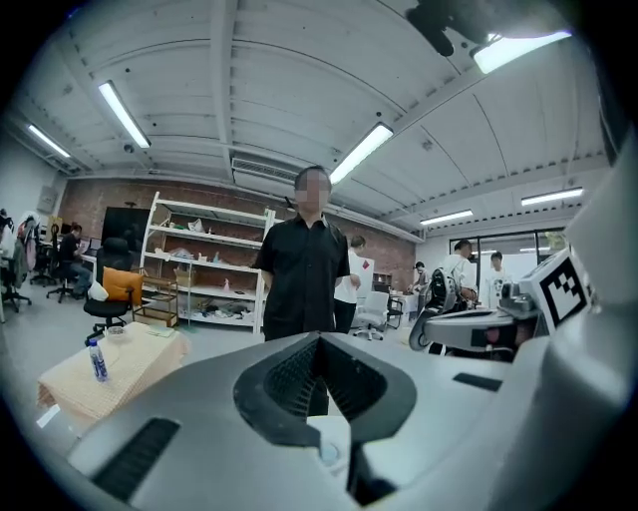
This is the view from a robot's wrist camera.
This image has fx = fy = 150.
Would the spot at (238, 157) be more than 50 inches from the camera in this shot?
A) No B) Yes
B
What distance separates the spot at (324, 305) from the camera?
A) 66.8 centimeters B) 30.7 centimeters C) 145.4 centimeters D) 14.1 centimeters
A
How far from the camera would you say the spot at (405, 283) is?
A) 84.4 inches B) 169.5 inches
B
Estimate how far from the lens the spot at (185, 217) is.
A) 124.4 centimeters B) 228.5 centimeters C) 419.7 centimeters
B
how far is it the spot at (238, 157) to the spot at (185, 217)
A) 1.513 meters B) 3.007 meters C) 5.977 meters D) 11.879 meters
A
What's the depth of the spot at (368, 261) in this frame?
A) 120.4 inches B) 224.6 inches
A
